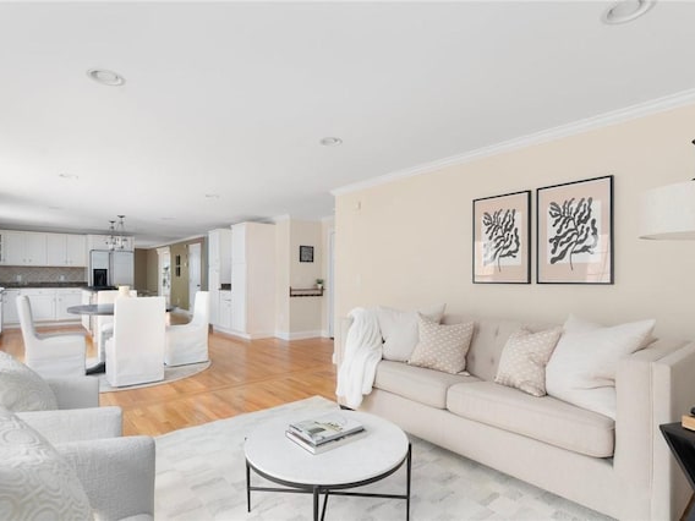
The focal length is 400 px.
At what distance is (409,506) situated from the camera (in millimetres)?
2025

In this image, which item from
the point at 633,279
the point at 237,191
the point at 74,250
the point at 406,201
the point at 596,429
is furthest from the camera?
the point at 74,250

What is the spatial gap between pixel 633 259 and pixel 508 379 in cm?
119

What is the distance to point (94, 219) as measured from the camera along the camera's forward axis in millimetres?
7686

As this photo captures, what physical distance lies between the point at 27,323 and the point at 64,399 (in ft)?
8.63

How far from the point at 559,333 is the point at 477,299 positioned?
1.15 metres

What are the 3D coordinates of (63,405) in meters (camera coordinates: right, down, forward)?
(-1.50, 0.76, 2.08)

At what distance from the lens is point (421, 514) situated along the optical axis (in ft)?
6.82

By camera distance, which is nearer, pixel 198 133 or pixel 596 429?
pixel 596 429

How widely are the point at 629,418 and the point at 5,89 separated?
3809mm

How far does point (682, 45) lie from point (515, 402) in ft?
6.61

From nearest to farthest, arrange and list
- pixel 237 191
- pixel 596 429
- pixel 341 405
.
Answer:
1. pixel 596 429
2. pixel 341 405
3. pixel 237 191

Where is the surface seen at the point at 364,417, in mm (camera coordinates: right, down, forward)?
(93, 900, 2318)

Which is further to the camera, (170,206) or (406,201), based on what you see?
(170,206)

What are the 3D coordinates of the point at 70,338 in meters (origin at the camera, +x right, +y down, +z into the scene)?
(-3.00, 0.84, 4.26)

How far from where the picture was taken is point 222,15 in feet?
5.66

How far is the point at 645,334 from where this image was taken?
218 cm

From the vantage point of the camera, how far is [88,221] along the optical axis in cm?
804

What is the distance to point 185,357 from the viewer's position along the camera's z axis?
17.3 feet

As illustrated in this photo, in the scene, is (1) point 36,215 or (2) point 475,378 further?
(1) point 36,215

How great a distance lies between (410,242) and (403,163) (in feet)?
2.71

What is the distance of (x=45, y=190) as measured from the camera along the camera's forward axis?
513 cm

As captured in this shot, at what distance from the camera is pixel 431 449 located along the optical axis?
2846 millimetres
